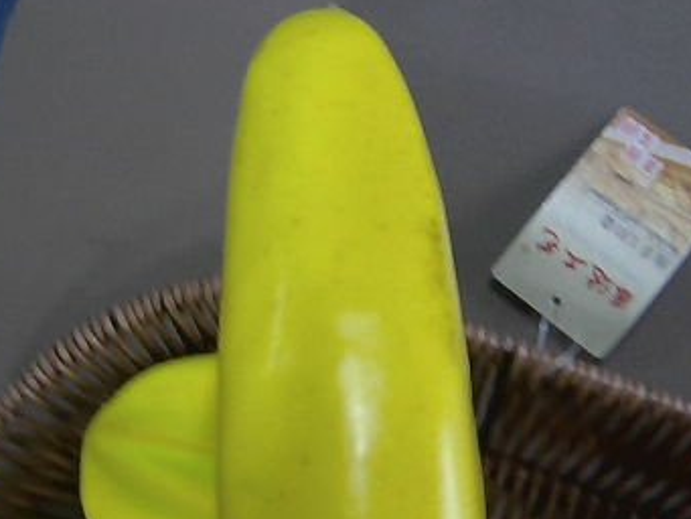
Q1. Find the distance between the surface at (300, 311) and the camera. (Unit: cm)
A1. 13.9 cm

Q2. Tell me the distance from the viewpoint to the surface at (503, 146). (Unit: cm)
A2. 32.0 cm

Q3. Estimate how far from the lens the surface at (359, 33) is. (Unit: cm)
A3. 17.5 cm

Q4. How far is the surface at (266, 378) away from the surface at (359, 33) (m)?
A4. 0.071 m

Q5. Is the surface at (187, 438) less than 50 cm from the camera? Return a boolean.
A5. True

